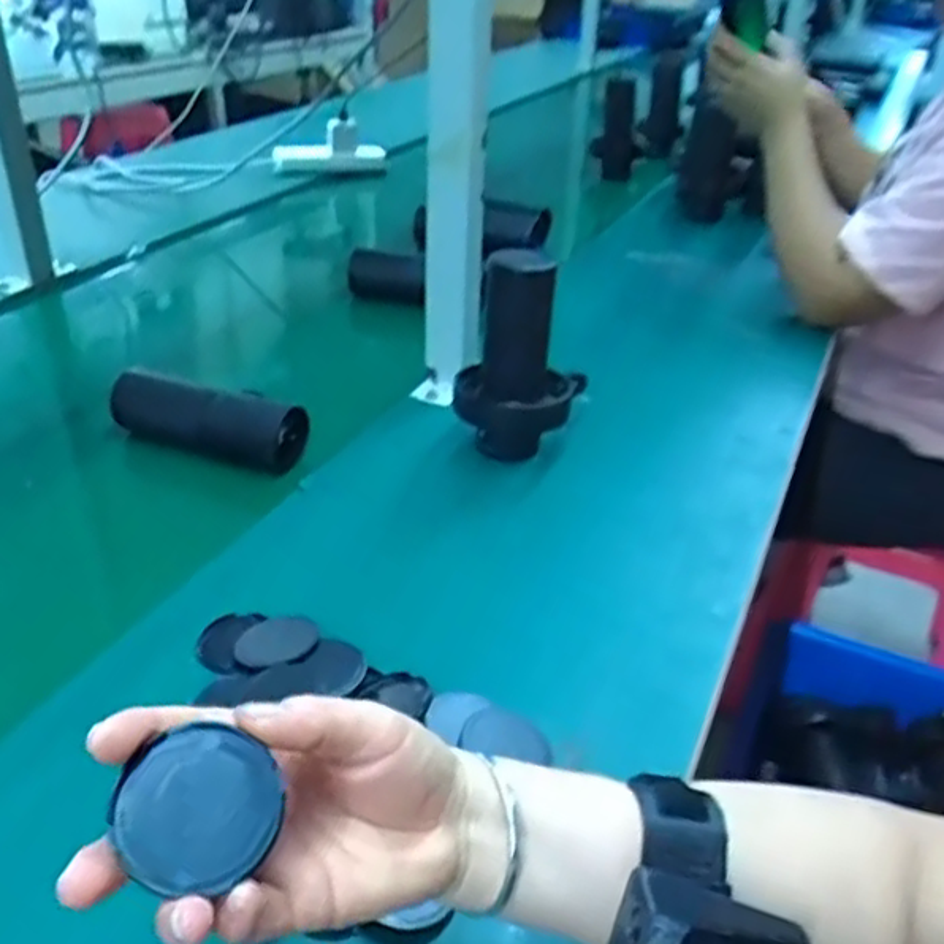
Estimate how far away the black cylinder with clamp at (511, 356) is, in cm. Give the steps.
Edge pixels: (548, 256), (494, 460)
Real span ~ 16.7 cm
Span in the image = sqrt((548 - 494)**2 + (460 - 256)**2) = 211 px
Focal length ~ 910 px
Depth = focal length * real span / span in the image = 910 * 16.7 / 211 = 72.0 cm
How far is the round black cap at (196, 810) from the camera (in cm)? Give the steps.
Edge pixels: (107, 812), (283, 812)
Real span ~ 5.4 cm
Span in the image = 283 - 107 = 176 px
Depth = focal length * real span / span in the image = 910 * 5.4 / 176 = 27.9 cm
